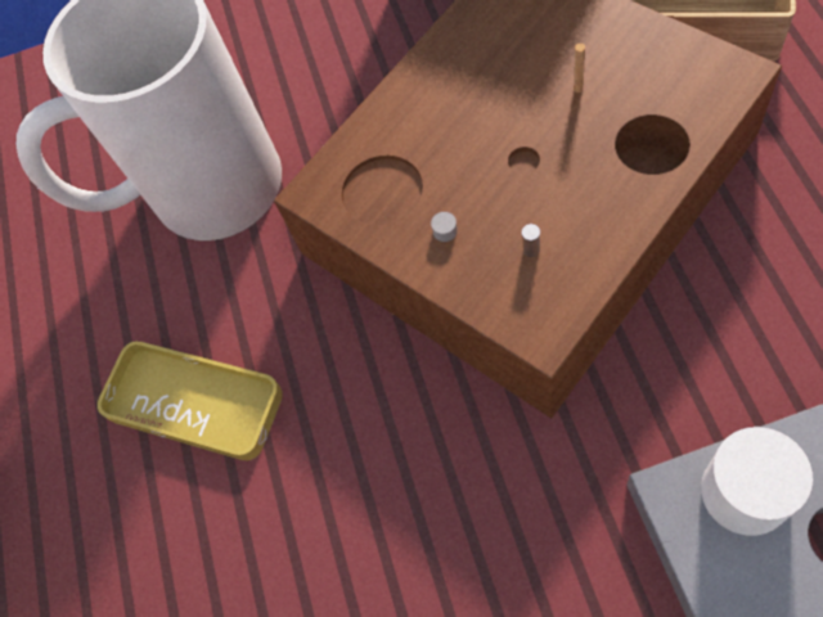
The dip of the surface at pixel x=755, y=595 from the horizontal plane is 0°.
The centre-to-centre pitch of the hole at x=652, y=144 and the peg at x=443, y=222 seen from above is 10 centimeters.
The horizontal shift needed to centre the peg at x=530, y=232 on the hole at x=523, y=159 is 5 centimeters.
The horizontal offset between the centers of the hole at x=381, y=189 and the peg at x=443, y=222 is 4 centimeters.
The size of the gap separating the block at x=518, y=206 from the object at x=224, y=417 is 6 centimeters.
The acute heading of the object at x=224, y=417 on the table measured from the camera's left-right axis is 18°.
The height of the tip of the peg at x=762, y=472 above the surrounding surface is 3 centimeters.
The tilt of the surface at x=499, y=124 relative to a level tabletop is 0°.
